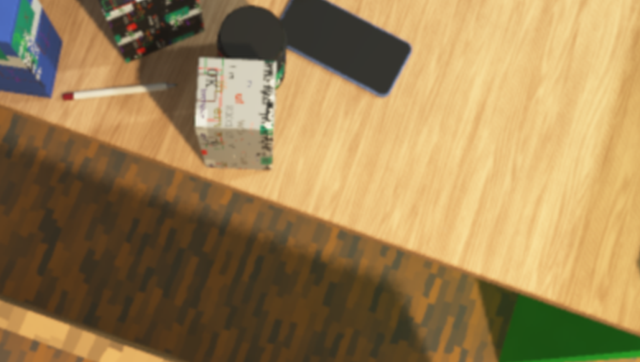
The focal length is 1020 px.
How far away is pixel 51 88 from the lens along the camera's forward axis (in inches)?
46.39

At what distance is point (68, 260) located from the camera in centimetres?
199.6

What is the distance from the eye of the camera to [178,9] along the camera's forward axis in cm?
110.8

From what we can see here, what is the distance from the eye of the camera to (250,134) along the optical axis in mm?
1010

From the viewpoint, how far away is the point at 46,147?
80.23 inches

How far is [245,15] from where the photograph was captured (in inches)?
42.81

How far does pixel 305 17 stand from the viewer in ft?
3.97
